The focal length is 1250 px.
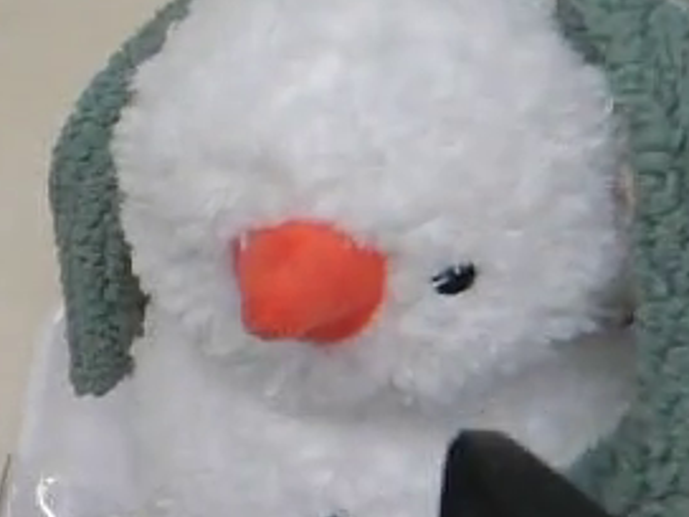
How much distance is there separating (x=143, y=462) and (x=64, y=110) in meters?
0.216

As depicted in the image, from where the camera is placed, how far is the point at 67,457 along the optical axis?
0.430m

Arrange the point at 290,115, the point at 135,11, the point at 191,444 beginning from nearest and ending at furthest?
1. the point at 290,115
2. the point at 191,444
3. the point at 135,11

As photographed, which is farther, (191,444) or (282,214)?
(191,444)

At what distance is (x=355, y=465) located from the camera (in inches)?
11.10

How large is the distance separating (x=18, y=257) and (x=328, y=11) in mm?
266

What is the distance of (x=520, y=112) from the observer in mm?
233

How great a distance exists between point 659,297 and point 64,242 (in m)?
0.156

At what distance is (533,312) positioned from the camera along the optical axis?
0.809ft

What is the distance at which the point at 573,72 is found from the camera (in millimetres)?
242

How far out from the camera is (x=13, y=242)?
47.6 cm

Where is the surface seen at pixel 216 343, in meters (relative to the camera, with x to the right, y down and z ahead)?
(-0.027, 0.018, 0.267)

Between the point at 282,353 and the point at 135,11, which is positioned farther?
the point at 135,11

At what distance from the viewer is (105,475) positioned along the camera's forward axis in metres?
0.424

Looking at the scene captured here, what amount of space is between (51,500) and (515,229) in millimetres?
247

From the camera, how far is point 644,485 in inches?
9.68

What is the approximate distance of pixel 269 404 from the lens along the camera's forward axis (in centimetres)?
28.9

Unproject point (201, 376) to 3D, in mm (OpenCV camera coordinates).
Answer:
(-35, 29, 306)

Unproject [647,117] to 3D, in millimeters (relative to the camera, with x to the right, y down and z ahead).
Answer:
(55, -26, 245)

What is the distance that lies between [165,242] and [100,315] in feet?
0.209

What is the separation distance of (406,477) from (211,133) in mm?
91

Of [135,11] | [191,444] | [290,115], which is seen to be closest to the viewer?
[290,115]
